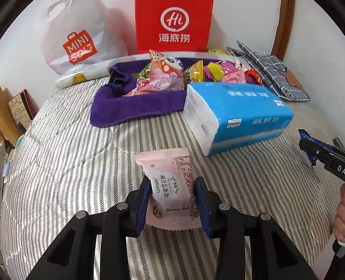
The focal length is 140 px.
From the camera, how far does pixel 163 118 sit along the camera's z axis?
21.1cm

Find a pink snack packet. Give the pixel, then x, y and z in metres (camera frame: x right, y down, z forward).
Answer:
(170, 184), at (-0.001, 0.035, 0.105)

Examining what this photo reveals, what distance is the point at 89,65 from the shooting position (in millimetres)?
302

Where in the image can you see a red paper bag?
(173,21)

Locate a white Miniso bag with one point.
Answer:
(75,39)

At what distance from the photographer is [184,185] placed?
0.106 m

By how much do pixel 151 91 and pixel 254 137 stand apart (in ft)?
0.525

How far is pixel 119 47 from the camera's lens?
0.326 metres

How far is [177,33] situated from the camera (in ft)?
1.098

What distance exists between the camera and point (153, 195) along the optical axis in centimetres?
10.0

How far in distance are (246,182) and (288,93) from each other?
0.351m

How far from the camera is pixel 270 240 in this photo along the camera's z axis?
0.042 m

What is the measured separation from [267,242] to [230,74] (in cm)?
26.6

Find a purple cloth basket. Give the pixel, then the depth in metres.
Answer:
(134,105), 0.188 metres

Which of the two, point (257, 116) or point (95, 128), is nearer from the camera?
point (257, 116)

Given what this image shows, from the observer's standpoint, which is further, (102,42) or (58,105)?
(102,42)

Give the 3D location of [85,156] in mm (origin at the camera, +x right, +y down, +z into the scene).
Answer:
(-115, 21, 159)

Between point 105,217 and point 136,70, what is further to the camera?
point 136,70

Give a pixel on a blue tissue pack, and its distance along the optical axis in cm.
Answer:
[239,114], 13.2 cm

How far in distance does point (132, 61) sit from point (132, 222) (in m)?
0.364

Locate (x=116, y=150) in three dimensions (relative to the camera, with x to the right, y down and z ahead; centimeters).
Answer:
(-7.1, 1.3, 16.8)

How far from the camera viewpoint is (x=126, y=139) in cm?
18.1
